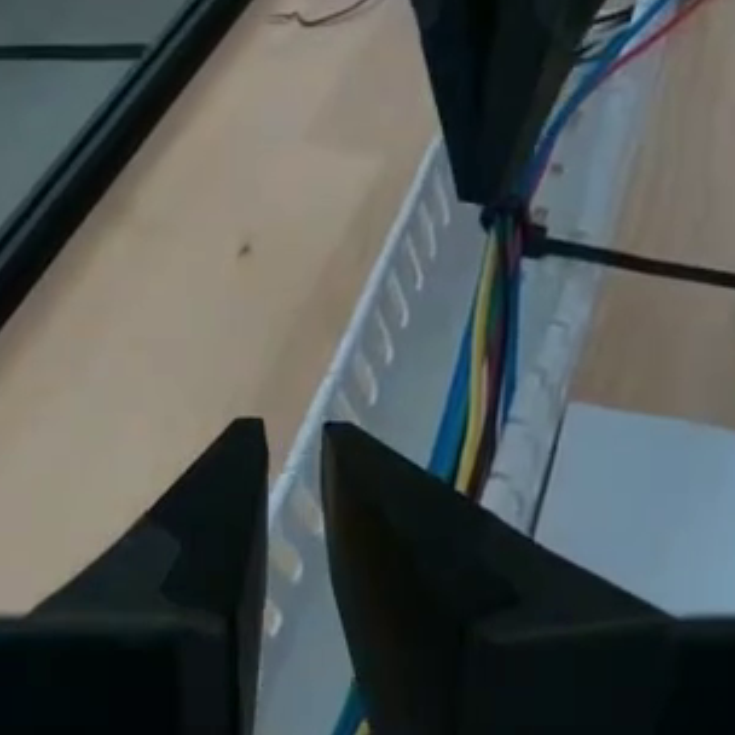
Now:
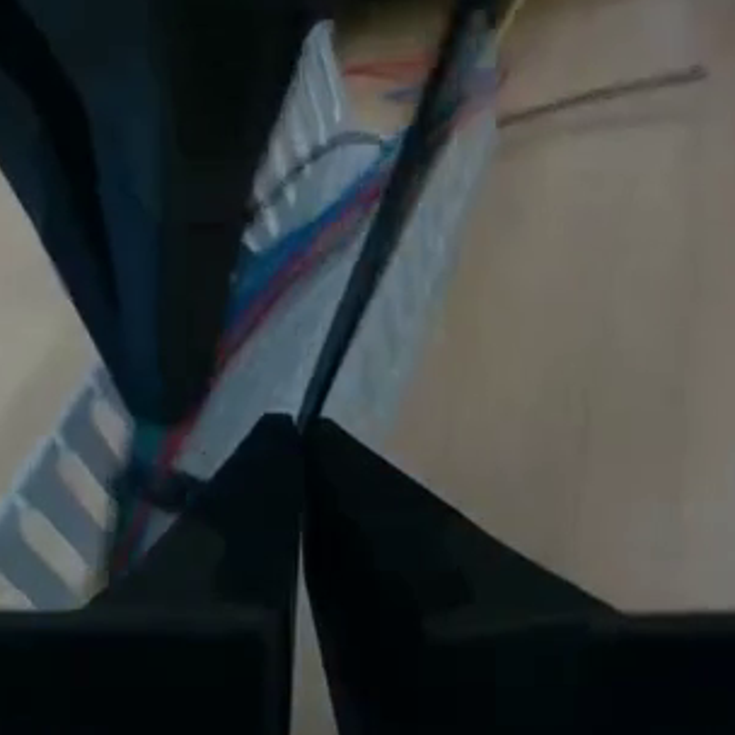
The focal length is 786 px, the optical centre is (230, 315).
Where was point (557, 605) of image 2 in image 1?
on the gripper
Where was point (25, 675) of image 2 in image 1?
on the gripper
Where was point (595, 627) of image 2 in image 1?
on the gripper
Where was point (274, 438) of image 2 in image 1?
on the gripper
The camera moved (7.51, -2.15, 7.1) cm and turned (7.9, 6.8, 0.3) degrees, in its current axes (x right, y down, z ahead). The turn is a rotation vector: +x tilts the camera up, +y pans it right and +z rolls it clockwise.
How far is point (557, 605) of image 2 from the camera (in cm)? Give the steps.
In image 1: it moves with the camera, so can't triangulate
Depth ~ 5.8 cm
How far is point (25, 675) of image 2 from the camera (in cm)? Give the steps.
In image 1: it moves with the camera, so can't triangulate
Depth ~ 3.4 cm
